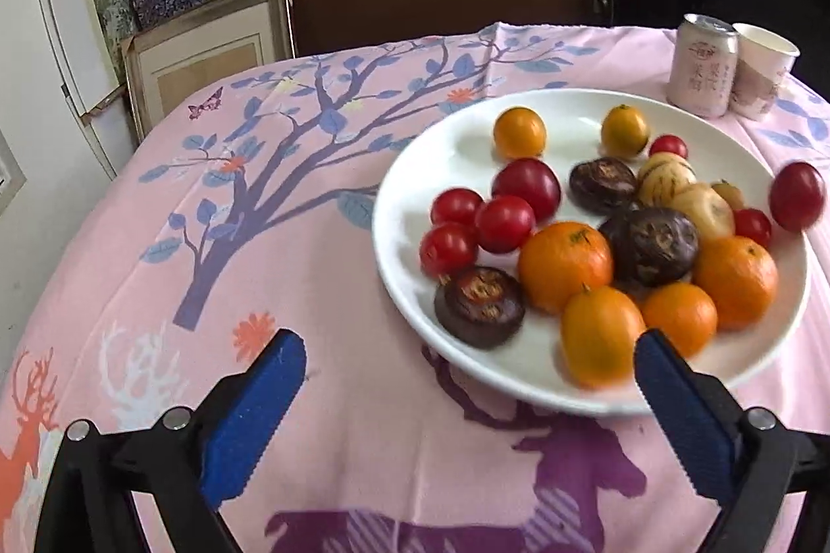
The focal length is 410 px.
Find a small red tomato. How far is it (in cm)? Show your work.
Position in the image: (505, 220)
Opposite edges: (476, 229), (535, 219)
Size in the image = √((535 − 476)² + (229 − 219)²) = 60 px
Actual size ≈ 2.9 cm
Depth = focal length × actual size ÷ size in the image = 410 × 2.9 ÷ 60 = 19.8 cm
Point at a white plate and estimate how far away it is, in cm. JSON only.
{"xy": [454, 151], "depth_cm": 27.6}
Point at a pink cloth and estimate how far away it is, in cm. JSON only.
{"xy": [231, 232], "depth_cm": 26.4}
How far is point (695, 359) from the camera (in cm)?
16.2
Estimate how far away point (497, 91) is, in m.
0.374
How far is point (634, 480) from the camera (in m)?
0.135
